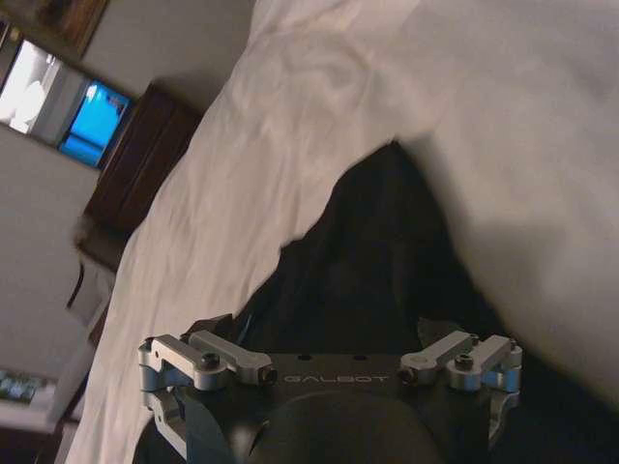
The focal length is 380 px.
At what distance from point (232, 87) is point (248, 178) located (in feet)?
2.190

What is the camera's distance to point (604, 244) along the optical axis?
7.54 inches

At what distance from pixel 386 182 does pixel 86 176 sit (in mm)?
3483

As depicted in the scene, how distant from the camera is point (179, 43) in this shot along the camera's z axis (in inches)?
118.96

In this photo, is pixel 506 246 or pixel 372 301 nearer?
pixel 506 246

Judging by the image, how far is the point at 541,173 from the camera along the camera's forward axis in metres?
0.234

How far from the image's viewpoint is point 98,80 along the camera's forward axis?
2.950 m

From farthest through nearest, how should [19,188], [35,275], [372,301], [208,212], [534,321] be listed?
[35,275]
[19,188]
[208,212]
[372,301]
[534,321]

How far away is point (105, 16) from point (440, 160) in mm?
3373

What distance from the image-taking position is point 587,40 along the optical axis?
0.248 metres

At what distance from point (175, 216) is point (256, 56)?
48.6 centimetres

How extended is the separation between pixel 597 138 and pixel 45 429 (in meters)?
5.299

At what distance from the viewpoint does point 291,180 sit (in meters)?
0.553

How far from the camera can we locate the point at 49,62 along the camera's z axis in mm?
2807

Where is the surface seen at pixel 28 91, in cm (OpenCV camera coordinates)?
(-209.8, -108.7, 283.3)

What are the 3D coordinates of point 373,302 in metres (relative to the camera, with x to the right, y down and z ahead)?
(0.052, 0.051, 0.288)

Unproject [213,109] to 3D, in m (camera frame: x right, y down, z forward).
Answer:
(-0.334, -0.452, 1.362)

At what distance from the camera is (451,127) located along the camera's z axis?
308mm

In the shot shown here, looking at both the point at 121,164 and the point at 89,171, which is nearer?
the point at 121,164

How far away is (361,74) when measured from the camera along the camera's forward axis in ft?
1.653

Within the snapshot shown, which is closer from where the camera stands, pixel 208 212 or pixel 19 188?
pixel 208 212

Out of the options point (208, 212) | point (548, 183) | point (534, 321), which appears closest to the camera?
point (534, 321)

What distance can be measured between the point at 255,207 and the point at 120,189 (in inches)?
105.13
